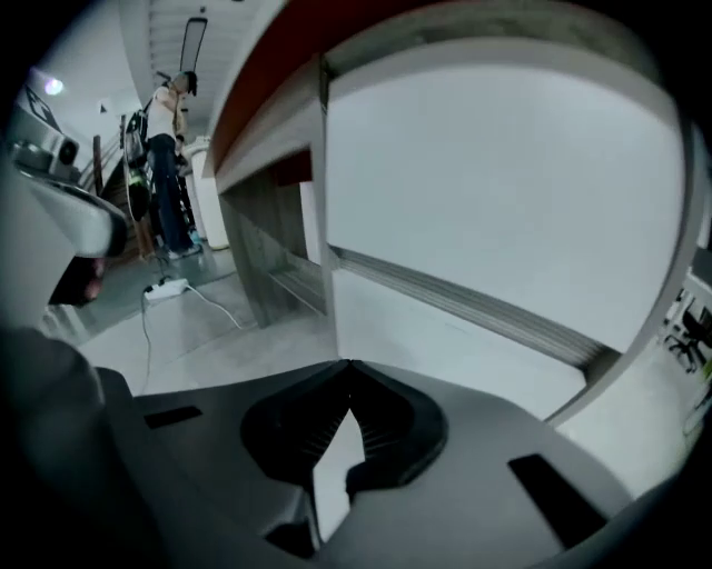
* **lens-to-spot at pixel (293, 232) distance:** 74.0 cm
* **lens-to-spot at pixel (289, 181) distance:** 56.4 cm
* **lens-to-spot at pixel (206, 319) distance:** 63.9 cm
